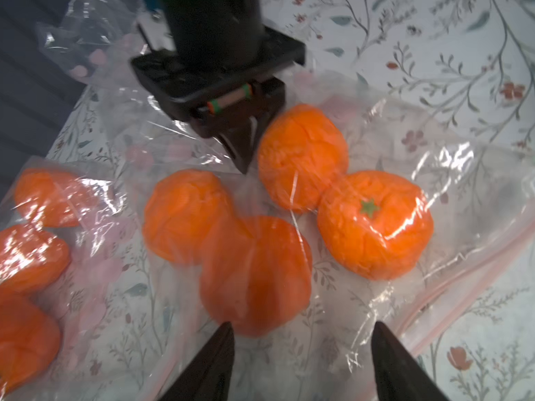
Question: Gripper needs to go left or right to reach the orange at <375, 223>?
Options: right | left
Answer: right

Question: tell me up or down in the wrist image to point at the orange at <375, 223>
Options: down | up
Answer: up

Question: Would the hand remain short of the orange at <375, 223> following a 0.9 inches forward move along its axis?
Options: No | Yes
Answer: Yes

